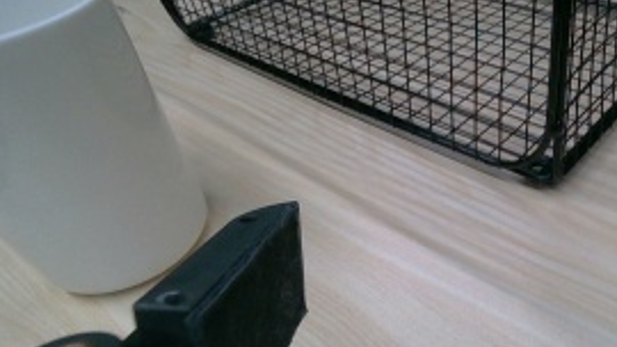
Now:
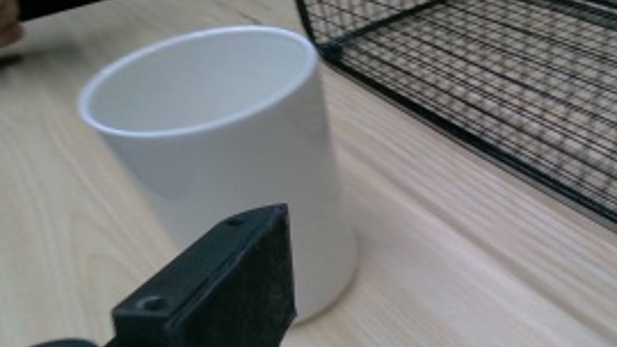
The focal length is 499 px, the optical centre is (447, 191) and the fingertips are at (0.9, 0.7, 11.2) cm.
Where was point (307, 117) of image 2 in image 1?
[108, 60]
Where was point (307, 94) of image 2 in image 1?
[91, 25]
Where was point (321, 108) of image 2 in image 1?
[130, 50]
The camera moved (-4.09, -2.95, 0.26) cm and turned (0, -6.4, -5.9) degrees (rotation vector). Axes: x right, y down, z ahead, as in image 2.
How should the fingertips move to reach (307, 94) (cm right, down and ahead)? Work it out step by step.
In image 1: (91, 25)
Lens distortion: small
Corrected for the turn = (91, 25) rotated by (0, 6.4, 5.9) degrees = (186, 5)
Shift in x = 186 − 307 = -121 px
Pixels from centre = 186 − 447 = -261 px
Depth = (focal length × move right − pixels from centre × move ahead) ÷ shift = (499 × (-4.09) − (-261) × 0.26) ÷ (-121) = (-2040.91 − (-67.86)) ÷ (-121) = -1973.05 ÷ (-121) = 16.3 cm
Right of the camera = (x − centre x) × depth ÷ focal length = (307 − 447) × 16.3 ÷ 499 = -4.6 cm
Down from the camera = (y − centre y) × depth ÷ focal length = (94 − 191) × 16.3 ÷ 499 = -3.2 cm
From the fingertips = (right, down, depth) − fingertips = (-4.6, -3.2, 16.3) − (0.9, 0.7, 11.2) = (-5.5, -3.9, 5.1) cm
Would closing now pinch that exact spot? no
